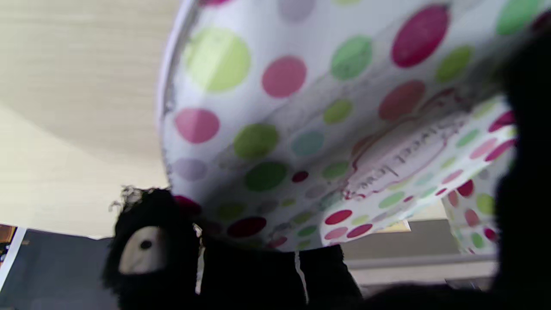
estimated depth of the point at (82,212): 11 in.
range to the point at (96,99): 4 in.
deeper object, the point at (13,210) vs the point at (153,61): The point at (13,210).
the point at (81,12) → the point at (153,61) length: 1 in.
